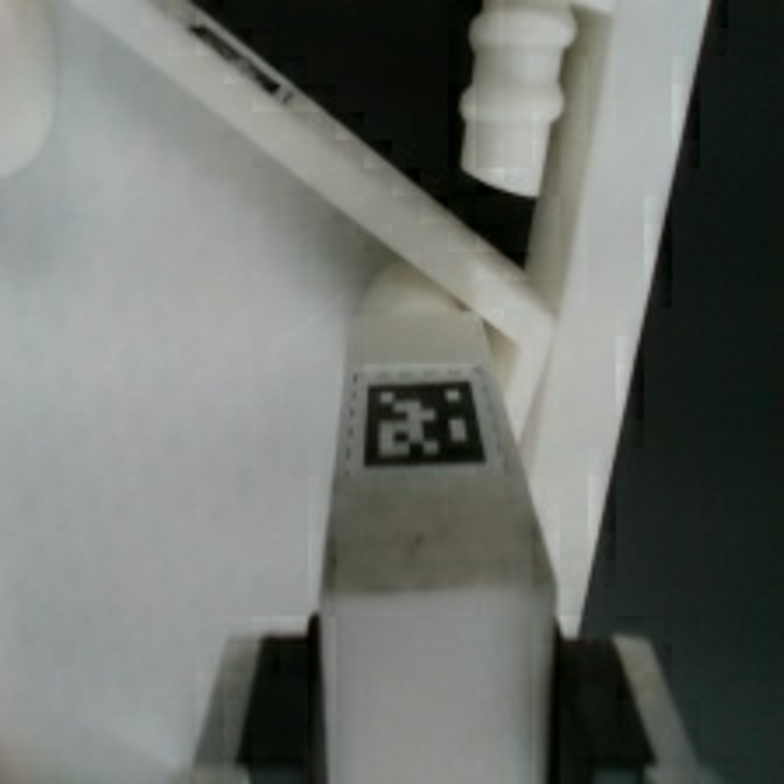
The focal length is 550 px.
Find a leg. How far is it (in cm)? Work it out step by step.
Location: (435, 526)
Edges: (330, 523), (537, 523)
Apparent size = 537 − 330 = 207 px
Physical size ≈ 2.7 cm
Depth = focal length × physical size ÷ apparent size = 550 × 2.7 ÷ 207 = 7.2 cm
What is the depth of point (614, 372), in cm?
13.5
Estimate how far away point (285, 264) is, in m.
0.152
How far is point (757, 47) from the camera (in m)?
0.150
